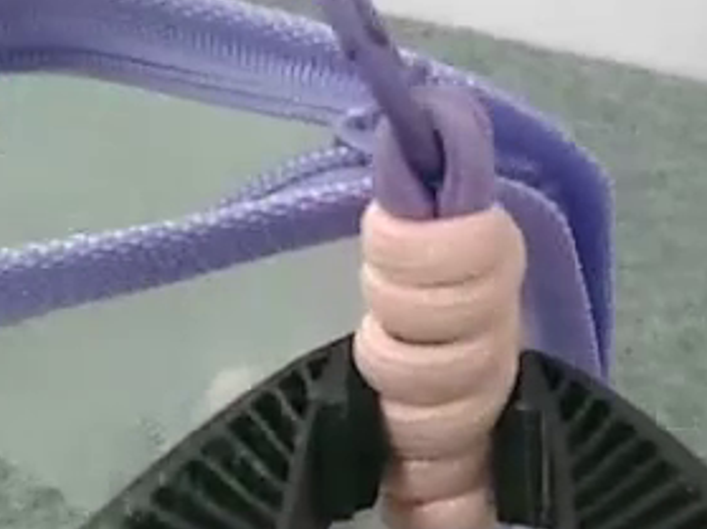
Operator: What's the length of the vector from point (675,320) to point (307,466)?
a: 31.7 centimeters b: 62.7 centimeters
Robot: a: 31.7 centimeters
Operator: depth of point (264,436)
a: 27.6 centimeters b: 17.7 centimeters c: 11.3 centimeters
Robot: c: 11.3 centimeters
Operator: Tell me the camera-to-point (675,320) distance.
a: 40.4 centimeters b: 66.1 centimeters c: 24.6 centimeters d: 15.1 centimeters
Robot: a: 40.4 centimeters
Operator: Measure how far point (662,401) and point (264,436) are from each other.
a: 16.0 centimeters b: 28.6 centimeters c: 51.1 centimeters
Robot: b: 28.6 centimeters
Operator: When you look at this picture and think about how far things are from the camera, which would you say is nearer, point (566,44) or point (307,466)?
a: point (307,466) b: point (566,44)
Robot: a: point (307,466)
